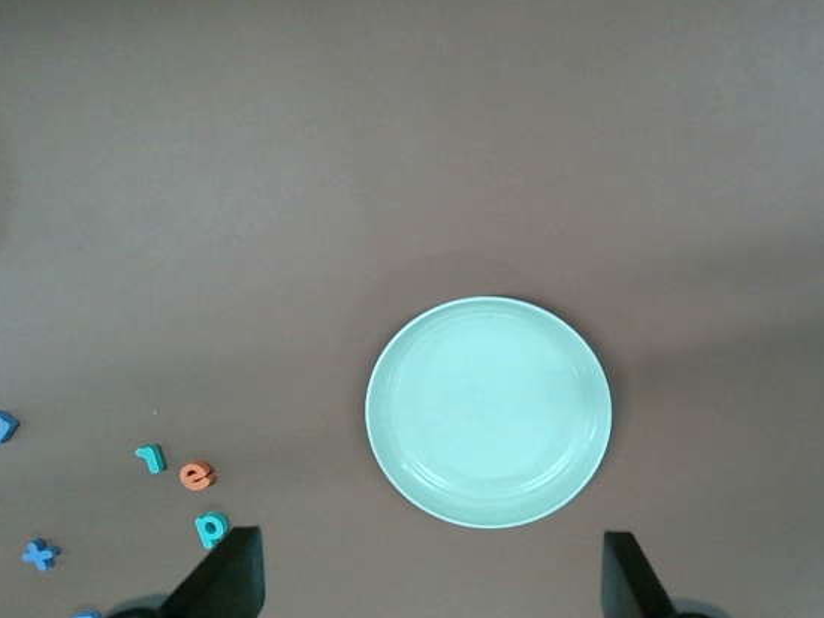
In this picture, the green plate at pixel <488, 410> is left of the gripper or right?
Relative to my fingers, the green plate at pixel <488, 410> is on my right.

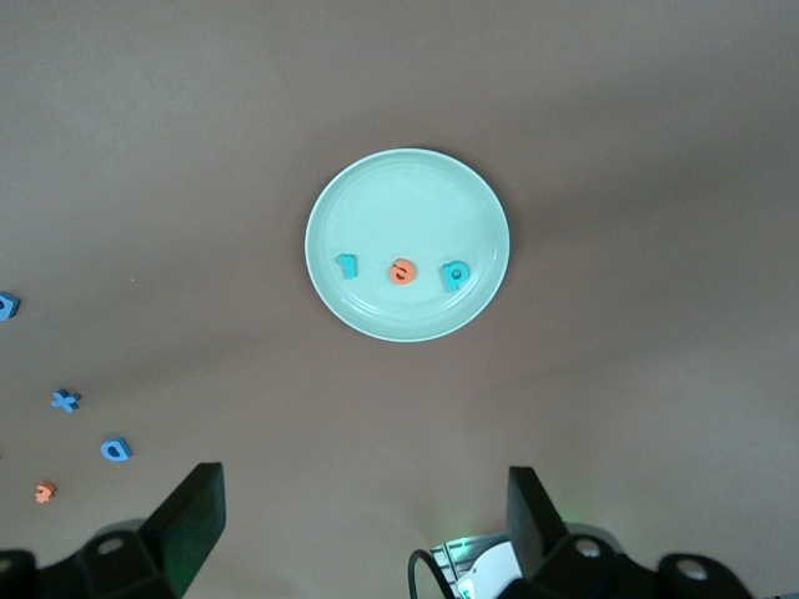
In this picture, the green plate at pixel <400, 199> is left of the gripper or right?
Relative to my fingers, the green plate at pixel <400, 199> is on my right.

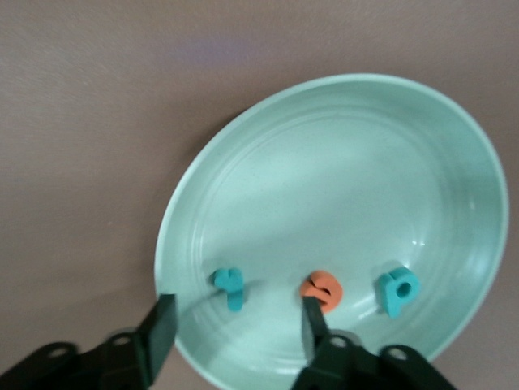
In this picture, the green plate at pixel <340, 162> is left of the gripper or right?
Relative to my fingers, the green plate at pixel <340, 162> is on my right.

